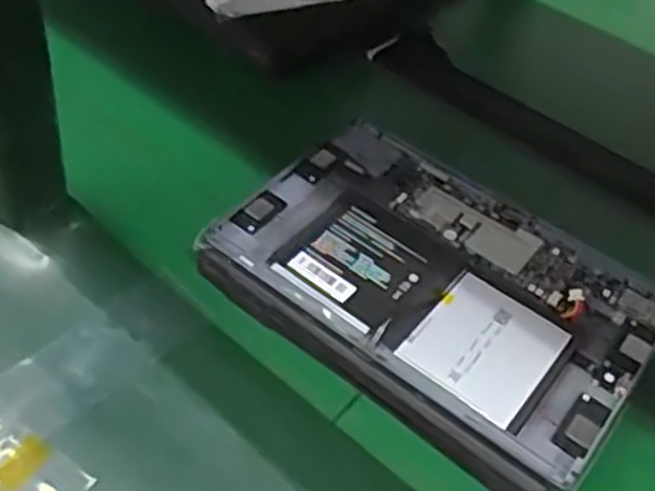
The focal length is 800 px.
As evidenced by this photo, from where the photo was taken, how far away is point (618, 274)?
0.526m

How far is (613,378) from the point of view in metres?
0.467

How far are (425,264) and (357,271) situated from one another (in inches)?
1.73

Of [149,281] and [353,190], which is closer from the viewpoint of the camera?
[149,281]

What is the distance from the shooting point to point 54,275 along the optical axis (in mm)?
488

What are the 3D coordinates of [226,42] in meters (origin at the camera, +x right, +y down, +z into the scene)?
(-0.085, -0.171, 0.669)

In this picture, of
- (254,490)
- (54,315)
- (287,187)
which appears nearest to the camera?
(254,490)

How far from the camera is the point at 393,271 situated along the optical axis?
0.501 meters

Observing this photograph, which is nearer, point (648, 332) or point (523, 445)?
point (523, 445)

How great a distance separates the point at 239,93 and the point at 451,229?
0.233m

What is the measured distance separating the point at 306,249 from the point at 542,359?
154mm

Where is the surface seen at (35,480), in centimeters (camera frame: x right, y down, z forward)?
(-15.1, 12.1, 41.3)

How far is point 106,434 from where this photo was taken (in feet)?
1.413

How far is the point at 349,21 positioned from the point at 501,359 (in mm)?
327

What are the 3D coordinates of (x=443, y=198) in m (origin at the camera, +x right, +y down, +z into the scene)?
(0.078, -0.032, 0.548)

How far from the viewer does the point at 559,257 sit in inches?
20.72

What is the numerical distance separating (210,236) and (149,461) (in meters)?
0.143

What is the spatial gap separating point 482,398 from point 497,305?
0.223ft

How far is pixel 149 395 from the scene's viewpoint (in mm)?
448

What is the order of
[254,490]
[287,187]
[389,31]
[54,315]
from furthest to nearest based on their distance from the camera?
[389,31]
[287,187]
[54,315]
[254,490]

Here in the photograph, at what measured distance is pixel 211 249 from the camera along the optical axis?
0.498 meters

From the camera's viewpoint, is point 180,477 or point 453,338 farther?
point 453,338

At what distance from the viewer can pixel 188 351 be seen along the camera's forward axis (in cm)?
46.5
